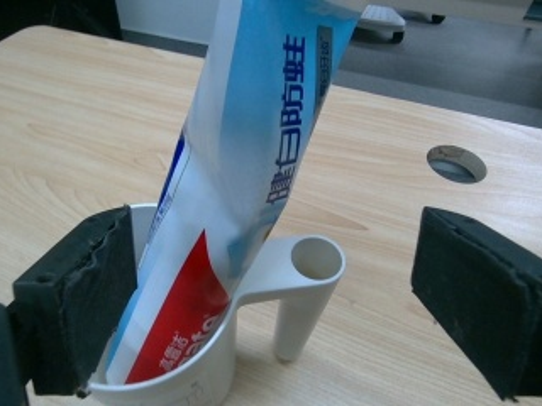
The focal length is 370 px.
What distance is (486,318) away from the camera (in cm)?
7.4

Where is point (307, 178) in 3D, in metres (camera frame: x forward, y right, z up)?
(0.311, 0.030, 0.020)

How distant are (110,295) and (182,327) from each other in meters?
0.05

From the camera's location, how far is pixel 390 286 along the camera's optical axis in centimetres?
24.9

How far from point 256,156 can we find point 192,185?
29 mm

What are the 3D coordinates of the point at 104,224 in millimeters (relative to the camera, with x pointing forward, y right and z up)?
(82, -39, -5)

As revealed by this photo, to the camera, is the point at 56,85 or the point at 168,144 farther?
the point at 56,85

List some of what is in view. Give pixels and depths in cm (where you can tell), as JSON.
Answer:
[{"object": "cup", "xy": [224, 354]}, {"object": "toothpaste tube", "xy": [239, 168], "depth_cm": 9.3}]

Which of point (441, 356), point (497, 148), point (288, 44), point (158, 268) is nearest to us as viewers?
point (288, 44)

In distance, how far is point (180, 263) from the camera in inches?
4.61

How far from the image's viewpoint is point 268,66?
0.08 meters

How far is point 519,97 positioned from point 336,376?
174.7cm

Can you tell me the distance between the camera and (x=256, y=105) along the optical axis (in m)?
0.09

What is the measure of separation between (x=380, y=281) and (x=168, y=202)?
17.6 cm

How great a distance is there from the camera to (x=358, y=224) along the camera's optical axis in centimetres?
28.3

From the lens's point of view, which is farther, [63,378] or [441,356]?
[441,356]

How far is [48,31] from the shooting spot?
1.529ft

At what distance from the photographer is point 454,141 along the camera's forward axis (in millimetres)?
358
